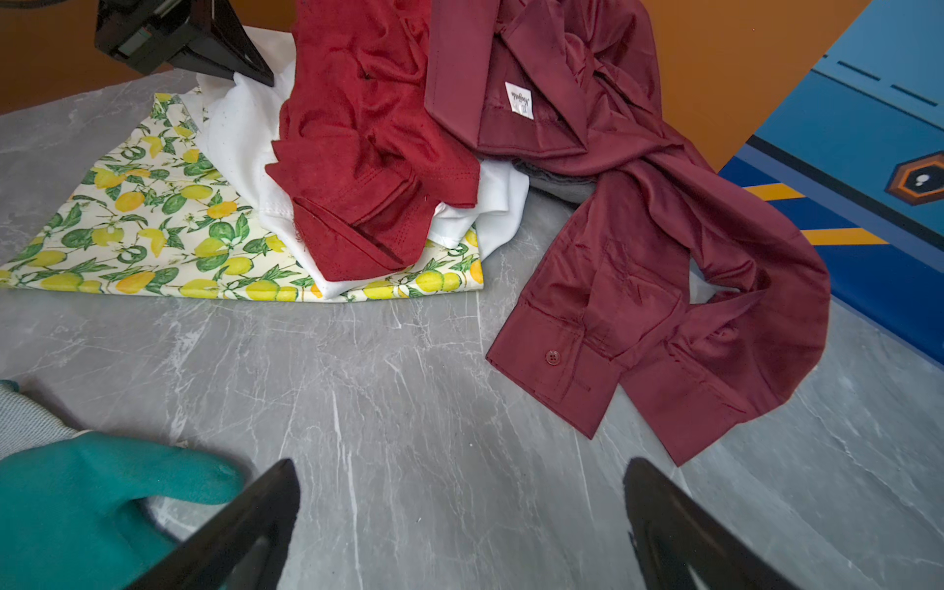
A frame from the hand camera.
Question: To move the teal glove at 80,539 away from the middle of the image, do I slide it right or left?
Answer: left

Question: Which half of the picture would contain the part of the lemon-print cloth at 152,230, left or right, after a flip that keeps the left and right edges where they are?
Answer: left

